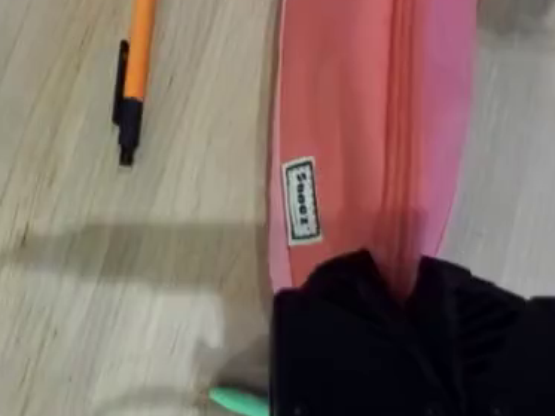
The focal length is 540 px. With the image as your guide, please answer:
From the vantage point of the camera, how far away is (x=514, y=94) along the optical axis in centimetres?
30.4

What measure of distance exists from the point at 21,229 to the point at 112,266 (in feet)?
0.157

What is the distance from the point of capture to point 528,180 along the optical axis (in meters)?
0.297

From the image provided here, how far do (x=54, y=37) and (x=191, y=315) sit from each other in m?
0.159

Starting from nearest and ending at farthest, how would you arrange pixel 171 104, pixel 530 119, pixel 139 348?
1. pixel 139 348
2. pixel 171 104
3. pixel 530 119

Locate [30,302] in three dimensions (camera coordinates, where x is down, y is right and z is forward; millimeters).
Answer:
(46, -119, 256)

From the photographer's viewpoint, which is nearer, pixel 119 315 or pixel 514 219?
pixel 119 315

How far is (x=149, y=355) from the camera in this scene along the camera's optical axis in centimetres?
25.9

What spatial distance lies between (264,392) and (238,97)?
5.94 inches

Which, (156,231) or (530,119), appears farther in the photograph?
(530,119)

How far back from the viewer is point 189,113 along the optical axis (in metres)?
0.280

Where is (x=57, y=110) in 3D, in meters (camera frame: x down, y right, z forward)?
(-0.049, -0.111, 0.272)

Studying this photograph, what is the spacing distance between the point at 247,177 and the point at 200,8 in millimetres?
94

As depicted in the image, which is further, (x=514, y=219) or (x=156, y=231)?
(x=514, y=219)

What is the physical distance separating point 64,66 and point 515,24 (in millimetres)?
245

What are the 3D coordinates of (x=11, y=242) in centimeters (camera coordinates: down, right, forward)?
(1.7, -13.0, 25.9)

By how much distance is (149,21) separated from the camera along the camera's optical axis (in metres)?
0.279

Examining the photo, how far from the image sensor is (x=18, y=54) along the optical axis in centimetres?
27.4

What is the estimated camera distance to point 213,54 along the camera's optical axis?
286 mm

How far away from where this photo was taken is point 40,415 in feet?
0.816

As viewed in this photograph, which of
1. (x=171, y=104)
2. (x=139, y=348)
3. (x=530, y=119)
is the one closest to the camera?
(x=139, y=348)

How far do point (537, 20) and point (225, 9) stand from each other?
0.175 meters

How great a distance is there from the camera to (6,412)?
0.247 metres
